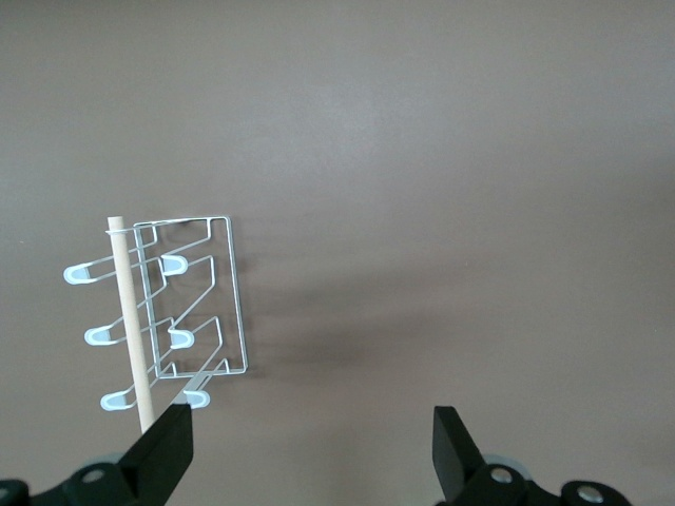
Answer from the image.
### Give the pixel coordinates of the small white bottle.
Not found

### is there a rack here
Yes

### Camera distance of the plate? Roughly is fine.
Can't see any plate

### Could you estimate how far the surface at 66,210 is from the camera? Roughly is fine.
Roughly 566 mm

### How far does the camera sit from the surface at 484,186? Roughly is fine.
Roughly 550 mm

